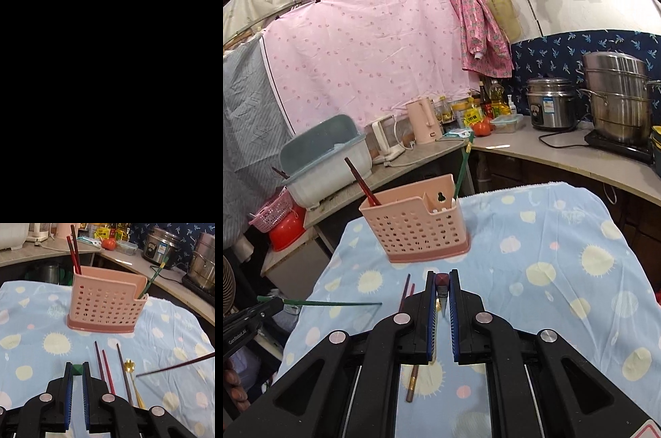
how far away is the pink perforated utensil holder located at (104, 303) from the camera in this shot
Measure in millimeters.
365mm
how far apart the gold spoon located at (130, 368) and the pink perforated utensil holder located at (104, 303)
Measure in millimeters.
159mm
Can you tell how far the gold spoon located at (130, 368) is from the camera (millimeters)?
353mm
